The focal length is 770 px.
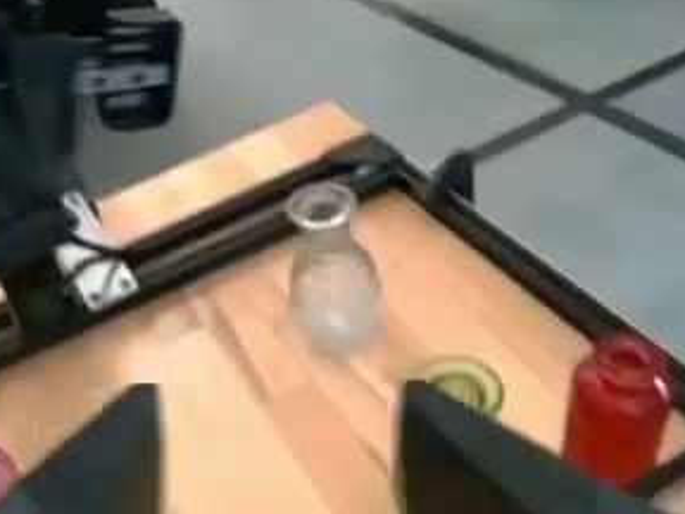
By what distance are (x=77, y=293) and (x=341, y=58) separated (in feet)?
7.334

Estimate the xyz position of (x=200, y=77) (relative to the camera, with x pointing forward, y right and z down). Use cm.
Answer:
(283.6, -53.0, -66.2)

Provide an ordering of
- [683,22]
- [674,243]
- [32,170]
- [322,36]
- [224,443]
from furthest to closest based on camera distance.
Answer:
[322,36] > [683,22] > [674,243] > [224,443] > [32,170]

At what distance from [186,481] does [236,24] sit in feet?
9.215

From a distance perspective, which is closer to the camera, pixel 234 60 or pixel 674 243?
pixel 674 243

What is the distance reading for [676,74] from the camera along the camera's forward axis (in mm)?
2466

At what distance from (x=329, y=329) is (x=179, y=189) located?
30.4 cm

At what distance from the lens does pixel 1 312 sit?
0.701 metres

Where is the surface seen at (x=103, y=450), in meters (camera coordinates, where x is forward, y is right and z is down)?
(0.079, -0.026, 0.021)

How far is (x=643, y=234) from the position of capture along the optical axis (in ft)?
6.405

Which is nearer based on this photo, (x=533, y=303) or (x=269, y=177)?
(x=533, y=303)

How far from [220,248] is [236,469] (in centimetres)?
24.4

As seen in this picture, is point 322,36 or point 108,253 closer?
point 108,253

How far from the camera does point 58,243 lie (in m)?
0.618

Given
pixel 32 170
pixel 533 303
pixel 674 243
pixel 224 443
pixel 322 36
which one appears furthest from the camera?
pixel 322 36

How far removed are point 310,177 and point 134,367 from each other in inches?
10.75

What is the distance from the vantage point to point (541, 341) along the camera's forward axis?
0.633 meters

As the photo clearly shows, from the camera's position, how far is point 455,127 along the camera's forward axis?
237.8cm

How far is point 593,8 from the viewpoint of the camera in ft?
9.272

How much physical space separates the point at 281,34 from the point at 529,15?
0.876 meters

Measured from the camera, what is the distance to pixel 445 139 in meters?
2.341

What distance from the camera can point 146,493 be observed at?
0.088 m

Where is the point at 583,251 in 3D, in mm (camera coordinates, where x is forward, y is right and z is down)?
(1926, 542, -11)
